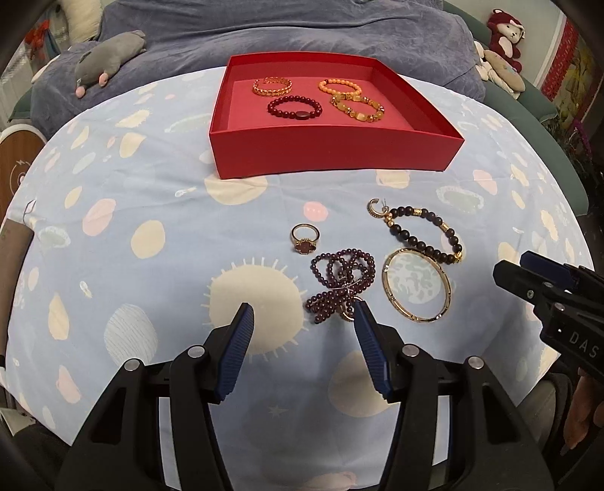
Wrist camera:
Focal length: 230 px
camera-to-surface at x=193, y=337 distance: 12.8 cm
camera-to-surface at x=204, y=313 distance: 13.6 cm
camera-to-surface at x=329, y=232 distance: 17.2 cm
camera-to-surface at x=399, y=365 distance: 7.2 cm
